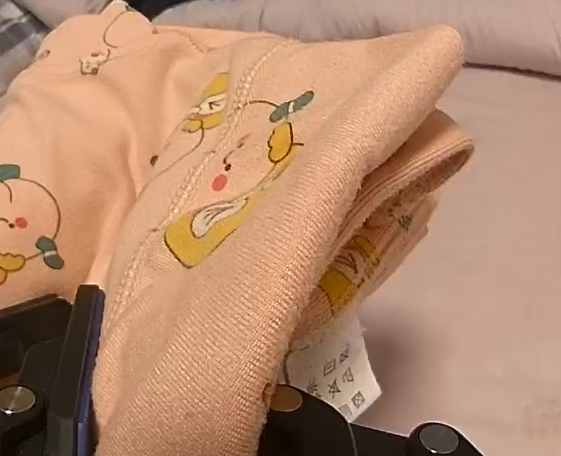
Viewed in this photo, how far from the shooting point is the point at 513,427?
23.2 centimetres

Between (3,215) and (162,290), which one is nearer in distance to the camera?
(162,290)

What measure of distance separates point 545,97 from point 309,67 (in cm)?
38.5

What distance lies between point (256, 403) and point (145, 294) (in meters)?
0.031

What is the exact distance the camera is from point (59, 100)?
138 mm

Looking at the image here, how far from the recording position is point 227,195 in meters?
0.099

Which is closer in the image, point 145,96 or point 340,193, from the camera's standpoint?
point 340,193

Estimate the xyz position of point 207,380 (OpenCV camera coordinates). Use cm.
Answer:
(-1.0, 2.2, 7.3)

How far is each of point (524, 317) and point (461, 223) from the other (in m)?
0.084

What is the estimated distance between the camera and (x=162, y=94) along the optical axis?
0.475 ft

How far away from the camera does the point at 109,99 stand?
14.1 cm

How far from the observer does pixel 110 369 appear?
83 mm

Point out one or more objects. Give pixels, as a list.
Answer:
- care label (336, 367)

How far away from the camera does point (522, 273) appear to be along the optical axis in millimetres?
299

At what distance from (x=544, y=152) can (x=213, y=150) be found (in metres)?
0.338

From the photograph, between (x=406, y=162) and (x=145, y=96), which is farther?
(x=145, y=96)

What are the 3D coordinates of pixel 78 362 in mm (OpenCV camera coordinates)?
(-33, 24, 83)

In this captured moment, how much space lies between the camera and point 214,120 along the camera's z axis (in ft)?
0.395
